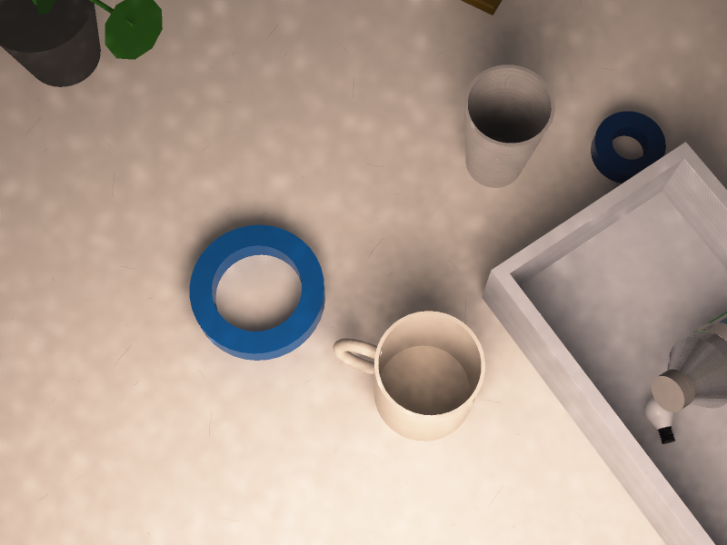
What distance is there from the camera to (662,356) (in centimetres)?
90.1

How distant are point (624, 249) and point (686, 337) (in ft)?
0.41

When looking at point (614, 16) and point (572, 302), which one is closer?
point (572, 302)

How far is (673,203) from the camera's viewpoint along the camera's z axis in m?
0.94

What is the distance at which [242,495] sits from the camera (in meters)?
0.87

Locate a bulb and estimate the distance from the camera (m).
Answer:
(660, 420), 0.864 m

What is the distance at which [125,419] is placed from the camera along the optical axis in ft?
2.92

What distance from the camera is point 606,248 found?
0.93 metres

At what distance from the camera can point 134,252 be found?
93.6 cm

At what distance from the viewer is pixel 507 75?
0.88m

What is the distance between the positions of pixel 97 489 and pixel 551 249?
41.9 cm

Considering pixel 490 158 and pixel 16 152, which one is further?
pixel 16 152

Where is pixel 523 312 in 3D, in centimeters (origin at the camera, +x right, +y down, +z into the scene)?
(12.6, 3.2, 83.9)

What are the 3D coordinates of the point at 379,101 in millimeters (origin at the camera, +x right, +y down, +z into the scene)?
(15, -158, 981)

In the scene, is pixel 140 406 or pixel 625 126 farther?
pixel 625 126

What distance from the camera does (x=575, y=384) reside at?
82.5 centimetres

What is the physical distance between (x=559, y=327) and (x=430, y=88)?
25.3 centimetres

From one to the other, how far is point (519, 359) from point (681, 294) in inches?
5.99
